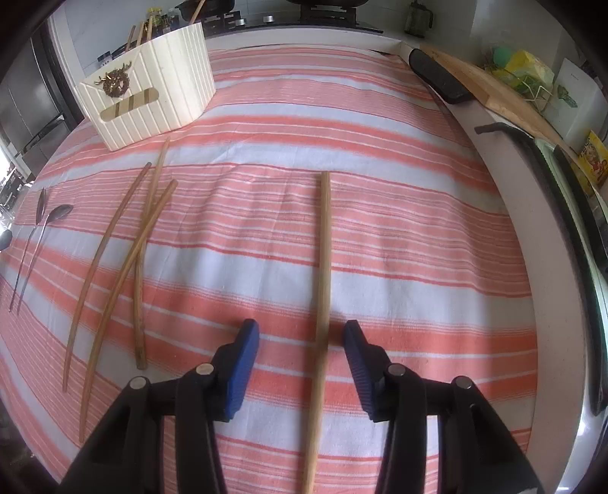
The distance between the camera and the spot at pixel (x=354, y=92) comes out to 0.244 metres.
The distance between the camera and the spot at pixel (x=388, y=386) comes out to 0.071 metres.
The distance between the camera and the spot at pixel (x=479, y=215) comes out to 0.158 metres.
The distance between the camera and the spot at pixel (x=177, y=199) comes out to 0.167 metres.
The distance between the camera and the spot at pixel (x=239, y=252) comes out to 0.145 metres.
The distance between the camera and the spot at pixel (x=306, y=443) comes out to 0.097 metres.
